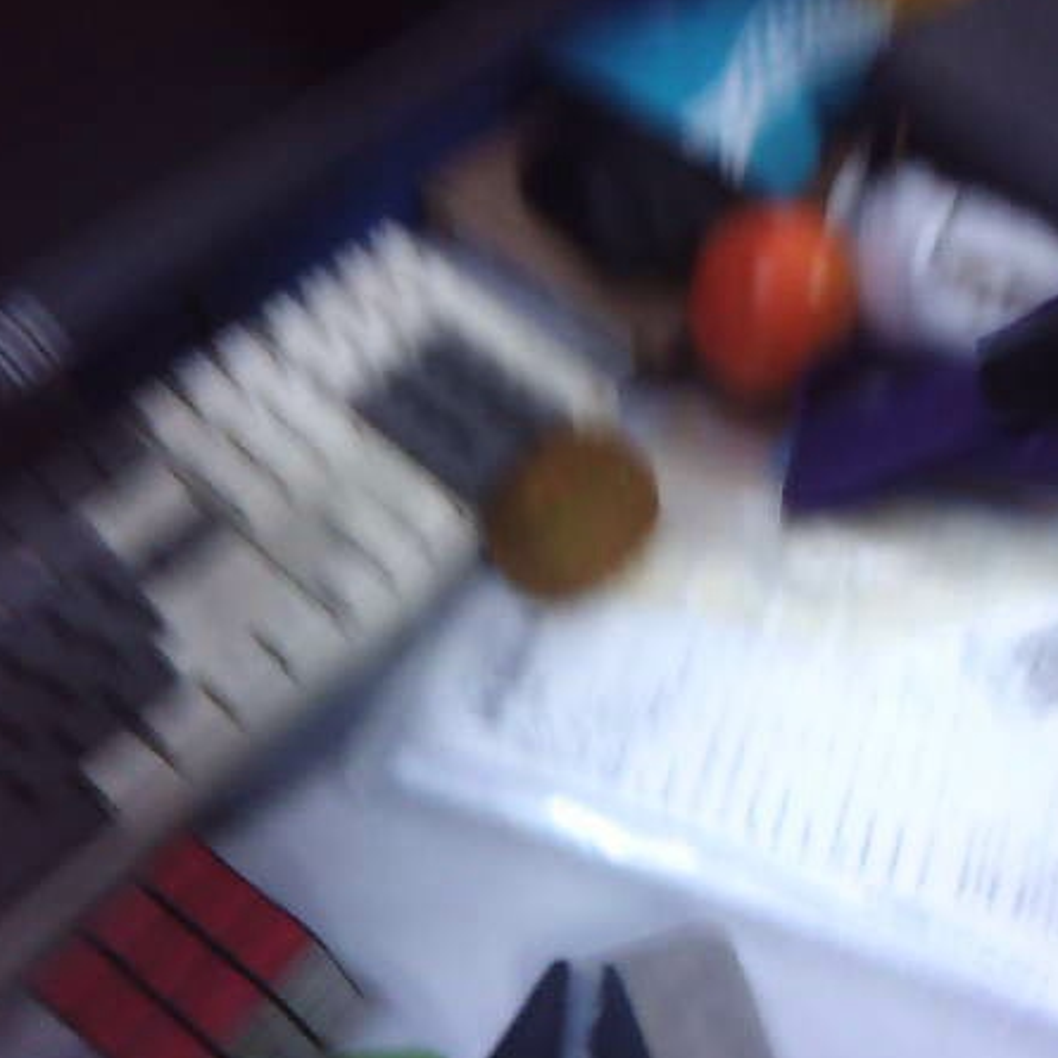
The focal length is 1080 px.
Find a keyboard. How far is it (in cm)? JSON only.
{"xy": [184, 576], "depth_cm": 39.6}
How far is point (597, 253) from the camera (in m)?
0.51
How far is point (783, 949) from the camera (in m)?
0.36
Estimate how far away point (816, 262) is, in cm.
43.9
